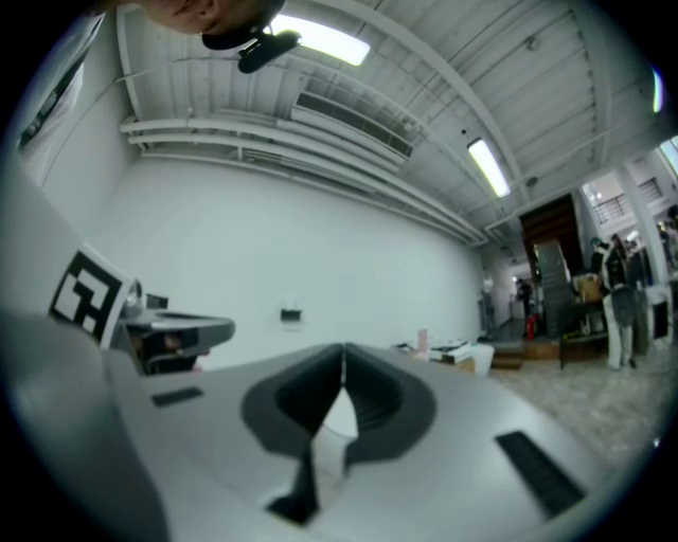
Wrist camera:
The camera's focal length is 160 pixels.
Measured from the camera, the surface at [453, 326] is 2271 mm away.
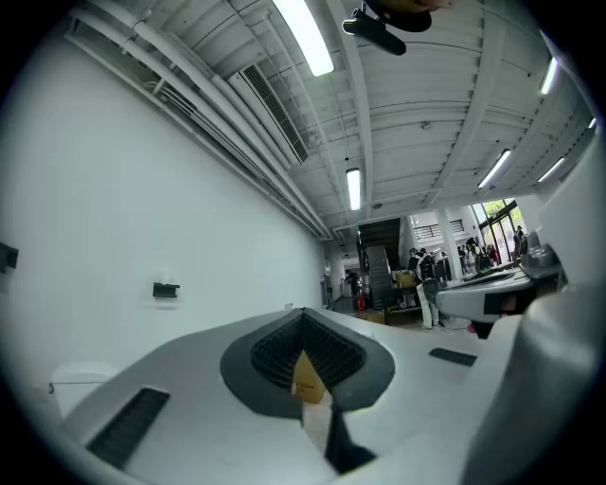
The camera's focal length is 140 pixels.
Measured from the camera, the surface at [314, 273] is 3824 mm away.
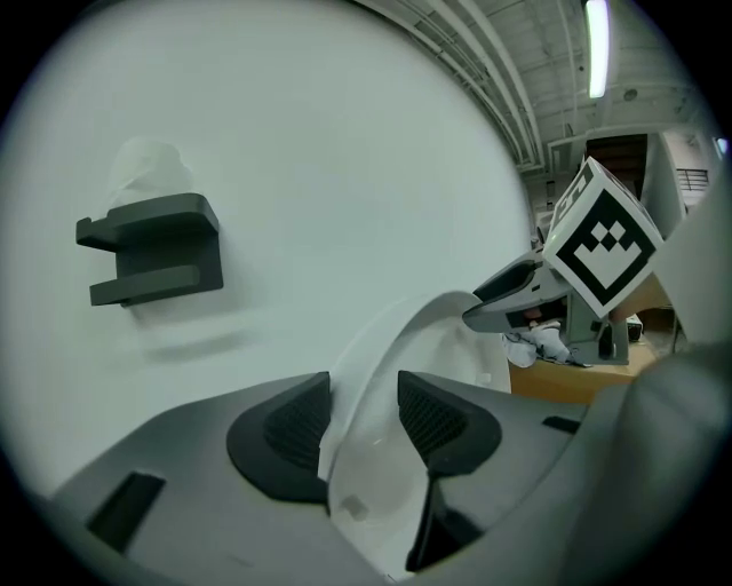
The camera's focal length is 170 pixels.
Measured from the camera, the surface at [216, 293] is 201 mm away.
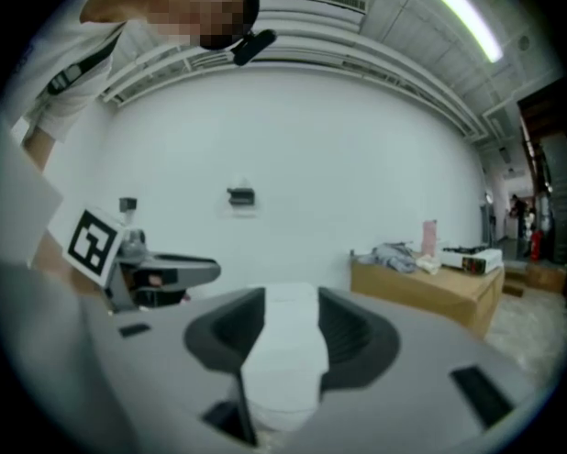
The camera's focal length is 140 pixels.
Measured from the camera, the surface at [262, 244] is 944 mm away.
